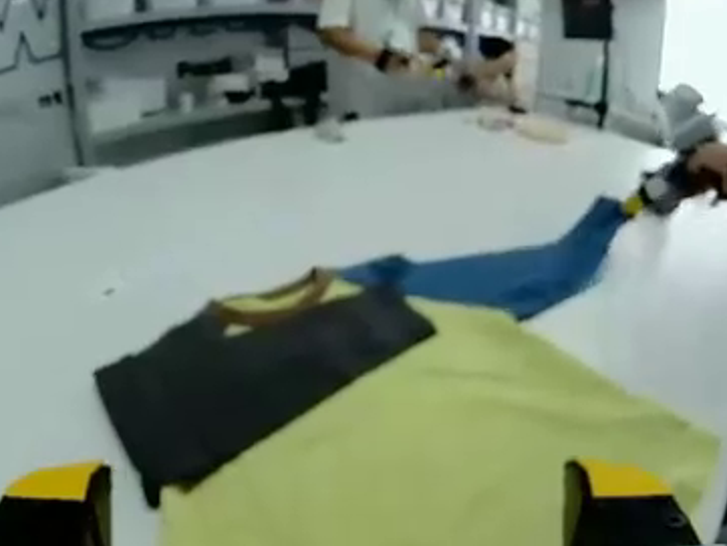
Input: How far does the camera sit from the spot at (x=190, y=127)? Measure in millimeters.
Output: roughly 2320 mm
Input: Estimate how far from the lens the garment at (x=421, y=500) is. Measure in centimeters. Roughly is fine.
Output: roughly 24 cm
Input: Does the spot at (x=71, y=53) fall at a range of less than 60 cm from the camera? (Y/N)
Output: N
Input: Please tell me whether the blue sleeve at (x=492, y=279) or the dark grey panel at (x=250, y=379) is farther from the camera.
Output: the blue sleeve
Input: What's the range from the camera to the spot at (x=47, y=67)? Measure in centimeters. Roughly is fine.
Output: roughly 175 cm
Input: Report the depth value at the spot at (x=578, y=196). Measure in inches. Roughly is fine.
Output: roughly 30 in
